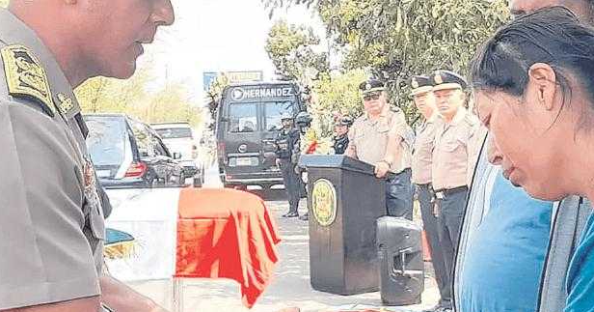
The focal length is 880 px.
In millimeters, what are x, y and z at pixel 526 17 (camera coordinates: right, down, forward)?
(419, -252, 1605)

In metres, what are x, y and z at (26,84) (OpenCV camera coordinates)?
(-0.42, -0.11, 1.39)

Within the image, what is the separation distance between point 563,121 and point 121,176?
906cm

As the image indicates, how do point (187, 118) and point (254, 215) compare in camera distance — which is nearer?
point (254, 215)

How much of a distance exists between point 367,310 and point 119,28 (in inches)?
26.9

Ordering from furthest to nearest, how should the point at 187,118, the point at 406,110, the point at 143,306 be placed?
the point at 187,118 > the point at 406,110 > the point at 143,306

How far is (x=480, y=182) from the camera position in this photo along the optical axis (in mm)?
2385

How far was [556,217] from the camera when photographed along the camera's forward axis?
6.27 ft

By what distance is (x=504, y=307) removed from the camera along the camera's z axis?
207 centimetres

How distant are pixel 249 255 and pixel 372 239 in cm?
329

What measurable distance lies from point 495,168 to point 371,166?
17.1 feet

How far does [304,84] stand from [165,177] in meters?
13.2

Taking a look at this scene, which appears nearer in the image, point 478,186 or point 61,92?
point 61,92

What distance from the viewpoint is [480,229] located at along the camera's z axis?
2282mm

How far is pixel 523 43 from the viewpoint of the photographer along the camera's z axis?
1532 millimetres

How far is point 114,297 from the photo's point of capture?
2038 mm

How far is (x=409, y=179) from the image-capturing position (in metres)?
8.20

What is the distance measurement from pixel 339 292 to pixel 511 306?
5.52 meters

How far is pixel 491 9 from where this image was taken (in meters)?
7.92

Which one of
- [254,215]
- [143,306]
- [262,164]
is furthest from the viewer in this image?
[262,164]

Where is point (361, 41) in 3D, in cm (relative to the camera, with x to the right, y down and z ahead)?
(72, -128, 984)

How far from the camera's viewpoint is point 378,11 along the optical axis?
8880mm

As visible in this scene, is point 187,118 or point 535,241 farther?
point 187,118
